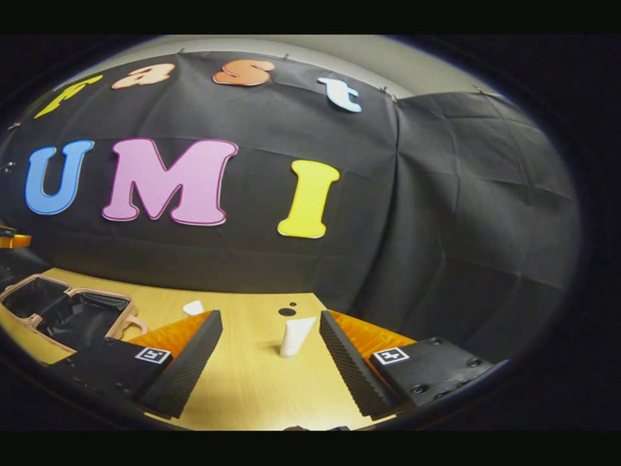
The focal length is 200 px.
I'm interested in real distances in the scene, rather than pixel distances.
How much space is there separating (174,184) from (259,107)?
357 millimetres

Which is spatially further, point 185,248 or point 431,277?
point 431,277

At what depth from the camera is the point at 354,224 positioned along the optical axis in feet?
2.281

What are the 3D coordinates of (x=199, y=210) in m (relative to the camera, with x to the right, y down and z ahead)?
(-0.288, -0.075, 0.455)

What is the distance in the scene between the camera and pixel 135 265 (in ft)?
1.352

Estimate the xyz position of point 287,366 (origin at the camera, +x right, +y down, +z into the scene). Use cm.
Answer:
(-3.1, 32.1, 32.1)

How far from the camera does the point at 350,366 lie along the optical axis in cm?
7.2

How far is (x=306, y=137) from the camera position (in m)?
0.529

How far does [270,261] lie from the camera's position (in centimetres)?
59.9

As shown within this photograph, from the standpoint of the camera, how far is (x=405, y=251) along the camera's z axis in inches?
28.84

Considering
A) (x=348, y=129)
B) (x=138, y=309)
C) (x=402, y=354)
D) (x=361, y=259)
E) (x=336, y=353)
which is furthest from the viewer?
(x=361, y=259)

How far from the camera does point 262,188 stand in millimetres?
516

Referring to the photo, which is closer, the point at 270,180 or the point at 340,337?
the point at 340,337

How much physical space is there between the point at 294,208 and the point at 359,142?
14.72 inches

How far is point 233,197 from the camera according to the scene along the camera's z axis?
0.487 metres

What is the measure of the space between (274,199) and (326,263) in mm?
318

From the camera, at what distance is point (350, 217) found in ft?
2.223

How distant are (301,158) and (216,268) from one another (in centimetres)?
45.3

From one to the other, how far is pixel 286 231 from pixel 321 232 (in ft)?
0.389

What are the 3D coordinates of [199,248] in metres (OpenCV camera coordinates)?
(-0.311, 0.045, 0.490)

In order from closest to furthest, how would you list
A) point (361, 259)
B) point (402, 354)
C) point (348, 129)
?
point (402, 354) < point (348, 129) < point (361, 259)

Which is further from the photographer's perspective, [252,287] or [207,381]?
[252,287]

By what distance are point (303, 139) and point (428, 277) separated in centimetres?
71.7
